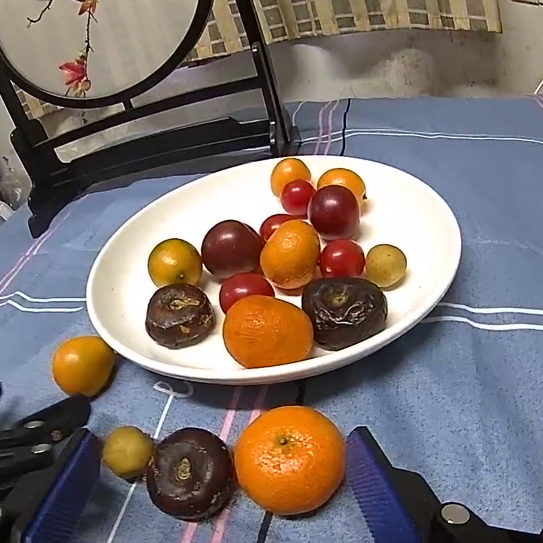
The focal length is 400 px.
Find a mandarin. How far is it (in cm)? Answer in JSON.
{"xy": [288, 459], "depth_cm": 14.0}
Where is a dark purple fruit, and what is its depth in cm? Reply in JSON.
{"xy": [190, 480], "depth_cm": 16.2}
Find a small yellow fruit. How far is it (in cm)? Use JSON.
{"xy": [82, 362], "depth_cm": 22.8}
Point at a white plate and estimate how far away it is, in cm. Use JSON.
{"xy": [403, 213], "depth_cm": 26.4}
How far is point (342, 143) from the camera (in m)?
0.42
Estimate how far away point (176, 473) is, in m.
0.17
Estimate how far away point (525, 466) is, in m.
0.13
